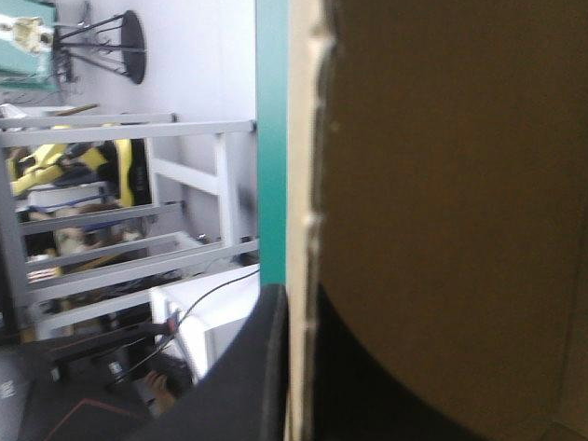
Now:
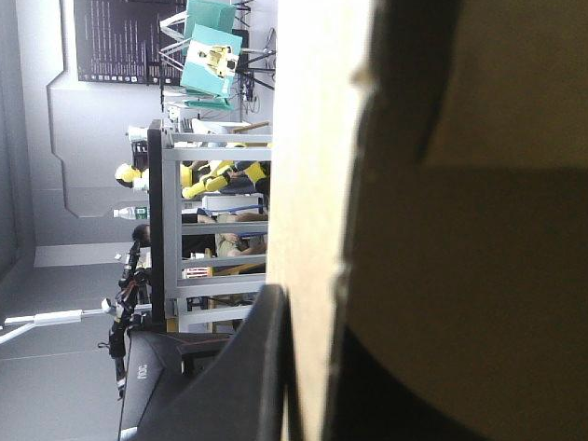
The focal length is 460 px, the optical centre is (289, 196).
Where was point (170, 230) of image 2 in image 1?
[8, 230]
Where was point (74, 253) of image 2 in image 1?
out of view
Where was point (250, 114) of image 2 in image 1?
[72, 96]
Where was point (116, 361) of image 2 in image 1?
out of view
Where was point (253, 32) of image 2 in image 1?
[62, 4]
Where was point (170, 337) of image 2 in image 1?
[32, 347]
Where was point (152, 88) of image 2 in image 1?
out of view
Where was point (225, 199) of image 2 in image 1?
[59, 193]
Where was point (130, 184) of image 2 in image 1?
out of view
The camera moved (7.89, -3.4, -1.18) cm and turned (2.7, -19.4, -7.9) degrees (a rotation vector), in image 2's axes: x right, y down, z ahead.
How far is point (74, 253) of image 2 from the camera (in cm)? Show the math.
In image 1: out of view, so can't triangulate
Estimated depth ≈ 543.0 cm
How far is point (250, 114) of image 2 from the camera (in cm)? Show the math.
In image 1: (72, 96)
Lens distortion: small
Corrected for the turn = (72, 96) rotated by (-2.7, 19.4, 7.9) degrees = (255, 110)
Disparity in x = 255 - 250 = 5 px, too small to triangulate
Estimated depth ≈ 471.3 cm
